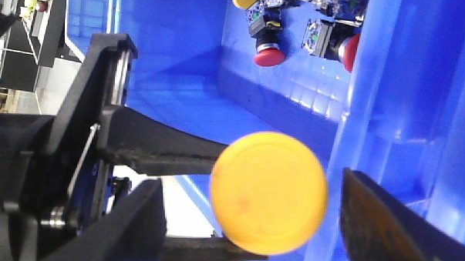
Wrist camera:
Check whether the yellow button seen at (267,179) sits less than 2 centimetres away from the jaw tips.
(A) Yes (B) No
(A)
